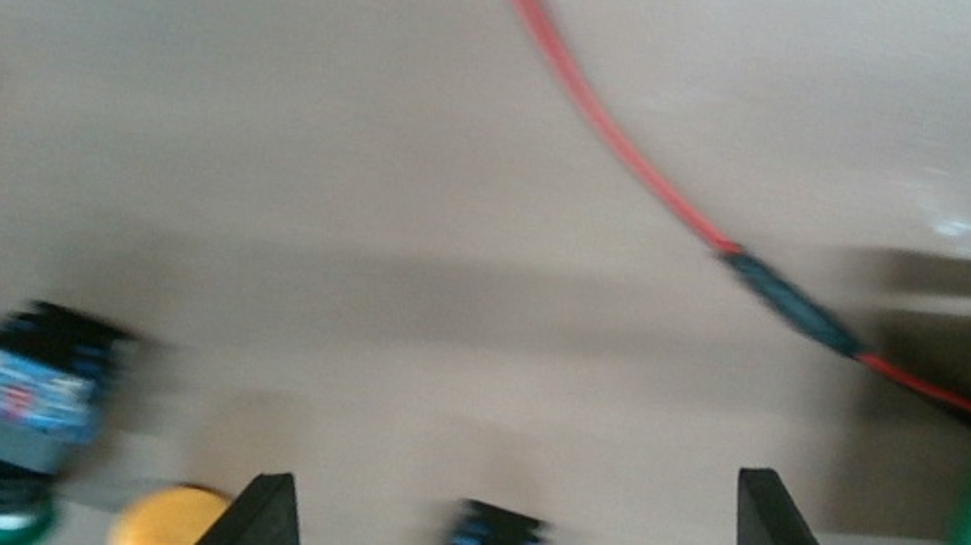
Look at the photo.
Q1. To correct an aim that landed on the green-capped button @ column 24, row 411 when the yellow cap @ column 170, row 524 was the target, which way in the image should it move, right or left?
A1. right

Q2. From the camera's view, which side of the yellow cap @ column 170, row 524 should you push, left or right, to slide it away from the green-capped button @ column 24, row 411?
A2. left

